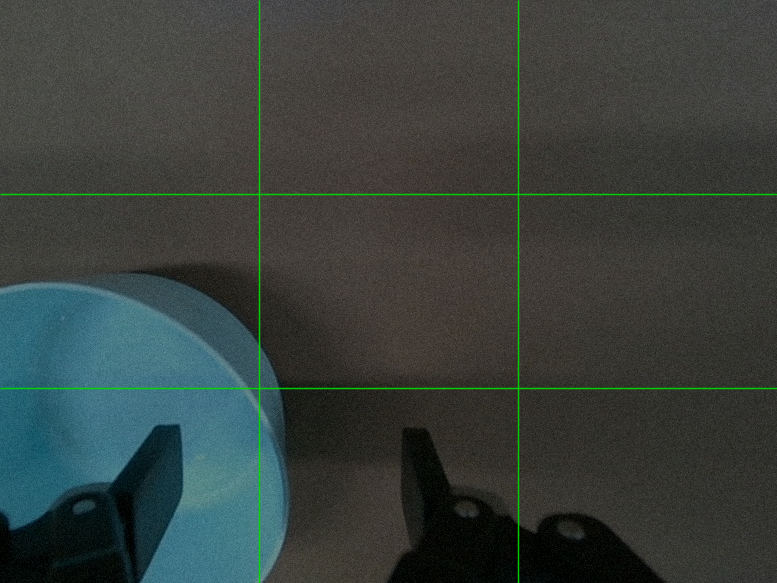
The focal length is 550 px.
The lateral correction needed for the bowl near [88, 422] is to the left.
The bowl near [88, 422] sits 201 mm from the camera.
